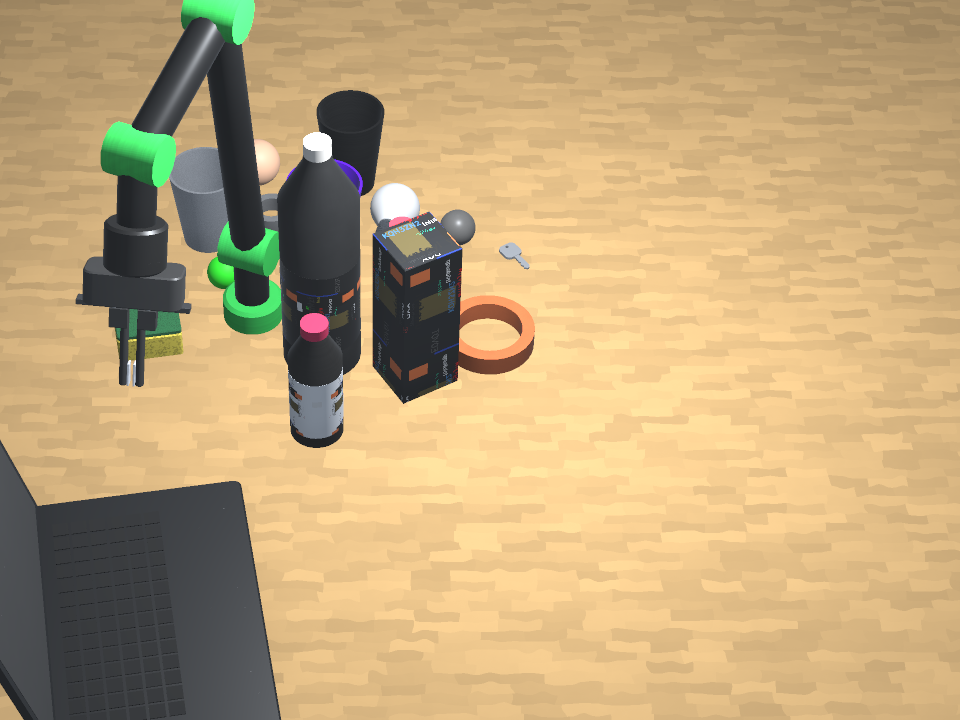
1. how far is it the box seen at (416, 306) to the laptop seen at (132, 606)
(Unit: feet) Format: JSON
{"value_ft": 1.4}
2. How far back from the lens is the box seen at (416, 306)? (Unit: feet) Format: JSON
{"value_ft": 7.9}
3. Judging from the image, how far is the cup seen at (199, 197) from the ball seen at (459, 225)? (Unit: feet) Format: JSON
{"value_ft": 1.0}
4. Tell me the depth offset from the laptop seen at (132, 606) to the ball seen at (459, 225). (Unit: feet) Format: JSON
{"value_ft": 1.2}
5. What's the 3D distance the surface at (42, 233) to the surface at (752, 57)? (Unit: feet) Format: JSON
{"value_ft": 3.1}
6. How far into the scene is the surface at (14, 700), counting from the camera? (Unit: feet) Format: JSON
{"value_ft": 6.8}
